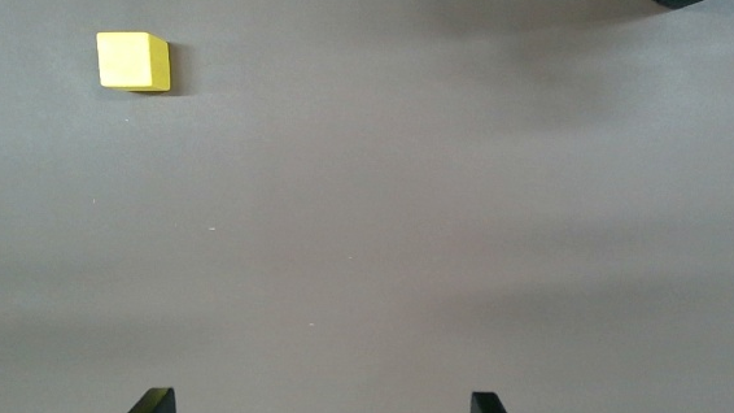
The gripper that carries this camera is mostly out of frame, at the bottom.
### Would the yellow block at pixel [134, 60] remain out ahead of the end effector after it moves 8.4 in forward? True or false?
True.

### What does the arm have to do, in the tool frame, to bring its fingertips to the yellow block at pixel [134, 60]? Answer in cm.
The gripper should go 20 cm left, 17 cm up and 33 cm forward.

